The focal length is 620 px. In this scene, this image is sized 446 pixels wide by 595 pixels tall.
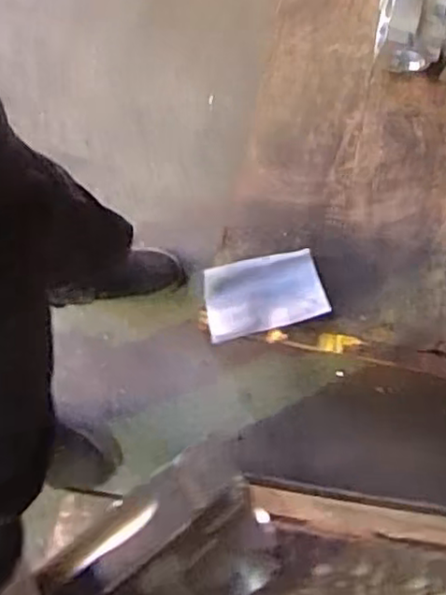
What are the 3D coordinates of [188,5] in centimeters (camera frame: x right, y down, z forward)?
(-10.0, -77.4, 154.9)

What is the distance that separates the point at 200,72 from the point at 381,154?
511 mm

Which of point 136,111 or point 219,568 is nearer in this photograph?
point 219,568

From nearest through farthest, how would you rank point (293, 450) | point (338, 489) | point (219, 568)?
1. point (219, 568)
2. point (338, 489)
3. point (293, 450)

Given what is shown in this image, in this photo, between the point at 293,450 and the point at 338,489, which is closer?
the point at 338,489

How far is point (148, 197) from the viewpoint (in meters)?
1.48

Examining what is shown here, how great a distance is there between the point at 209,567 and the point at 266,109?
1.04 m

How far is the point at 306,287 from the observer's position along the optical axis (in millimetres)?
1337

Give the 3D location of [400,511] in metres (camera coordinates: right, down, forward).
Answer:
(0.363, 0.410, 1.344)

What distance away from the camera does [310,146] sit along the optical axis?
1.40 metres

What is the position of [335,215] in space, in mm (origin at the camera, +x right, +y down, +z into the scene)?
(253, -188, 1384)

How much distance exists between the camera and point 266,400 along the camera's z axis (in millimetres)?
1500

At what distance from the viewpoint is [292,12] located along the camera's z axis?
1.45 m

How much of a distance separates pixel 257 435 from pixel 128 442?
30.7 centimetres

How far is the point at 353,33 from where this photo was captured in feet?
4.87

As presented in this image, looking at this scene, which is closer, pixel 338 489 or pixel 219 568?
pixel 219 568

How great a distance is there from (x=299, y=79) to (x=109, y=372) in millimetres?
796

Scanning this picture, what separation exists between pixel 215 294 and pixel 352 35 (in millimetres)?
756

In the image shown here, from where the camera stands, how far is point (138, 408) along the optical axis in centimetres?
147.4

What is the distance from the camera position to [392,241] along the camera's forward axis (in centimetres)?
137.0

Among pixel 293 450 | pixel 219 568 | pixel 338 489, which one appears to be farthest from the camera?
pixel 293 450

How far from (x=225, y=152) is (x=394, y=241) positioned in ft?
1.48

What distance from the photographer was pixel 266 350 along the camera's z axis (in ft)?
4.94
